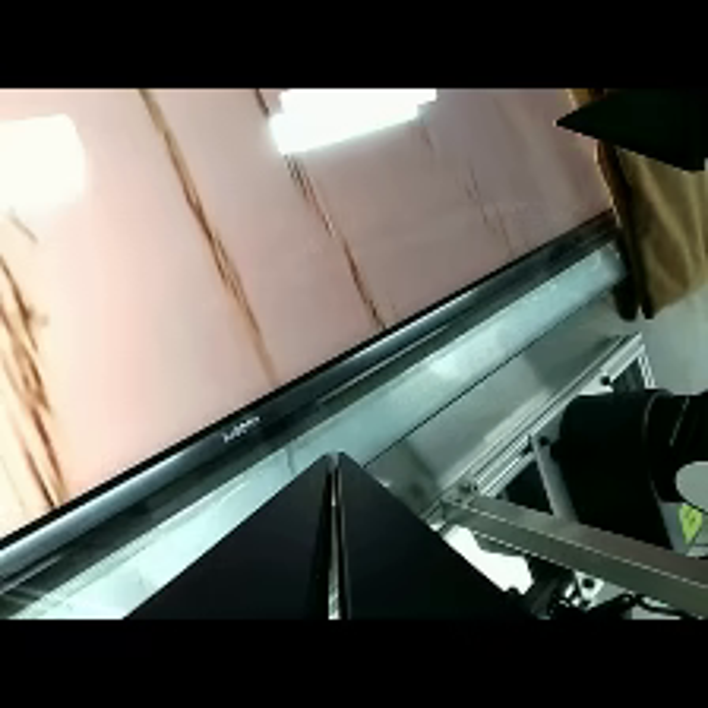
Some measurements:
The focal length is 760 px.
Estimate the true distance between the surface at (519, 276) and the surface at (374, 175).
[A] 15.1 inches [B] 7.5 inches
[B]
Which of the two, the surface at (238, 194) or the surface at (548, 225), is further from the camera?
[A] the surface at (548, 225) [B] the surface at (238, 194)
[A]
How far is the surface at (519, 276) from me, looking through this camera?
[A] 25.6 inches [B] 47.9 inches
[A]
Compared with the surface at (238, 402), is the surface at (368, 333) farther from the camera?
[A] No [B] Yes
[B]
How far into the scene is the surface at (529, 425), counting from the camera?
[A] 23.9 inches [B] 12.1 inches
[A]
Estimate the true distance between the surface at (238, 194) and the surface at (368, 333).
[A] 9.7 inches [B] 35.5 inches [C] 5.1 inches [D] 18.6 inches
[C]
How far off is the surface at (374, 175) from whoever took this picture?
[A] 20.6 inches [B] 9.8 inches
[A]
